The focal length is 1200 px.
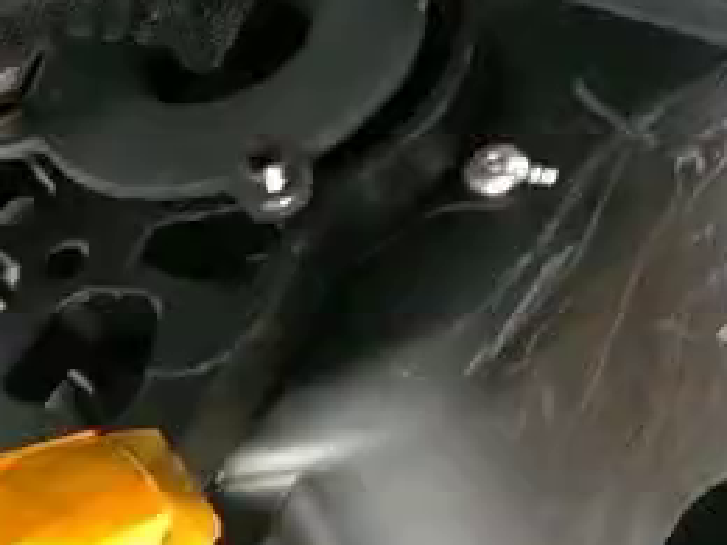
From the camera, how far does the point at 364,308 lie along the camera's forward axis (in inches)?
5.26

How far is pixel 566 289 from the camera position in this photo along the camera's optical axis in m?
0.137

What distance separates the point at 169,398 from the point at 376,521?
0.031 m

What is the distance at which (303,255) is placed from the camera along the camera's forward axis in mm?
131

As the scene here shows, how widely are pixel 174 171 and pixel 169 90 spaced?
0.016m

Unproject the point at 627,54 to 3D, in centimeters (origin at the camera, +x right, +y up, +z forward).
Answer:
(3.1, 2.6, 14.8)

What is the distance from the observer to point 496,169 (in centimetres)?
14.1

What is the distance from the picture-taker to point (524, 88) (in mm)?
149

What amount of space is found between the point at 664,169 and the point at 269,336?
0.050 meters

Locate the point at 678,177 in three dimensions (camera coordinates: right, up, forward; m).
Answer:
(0.035, 0.011, 0.143)

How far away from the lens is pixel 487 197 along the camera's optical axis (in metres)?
0.140

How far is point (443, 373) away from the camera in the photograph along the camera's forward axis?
132 millimetres

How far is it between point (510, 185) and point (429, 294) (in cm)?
1.7

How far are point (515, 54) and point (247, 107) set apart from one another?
35 mm

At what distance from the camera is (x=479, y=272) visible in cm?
13.5

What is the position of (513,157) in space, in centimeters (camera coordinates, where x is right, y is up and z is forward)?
(1.7, 1.3, 14.2)

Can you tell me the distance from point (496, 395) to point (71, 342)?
0.047 meters

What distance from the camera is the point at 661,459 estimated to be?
0.169m
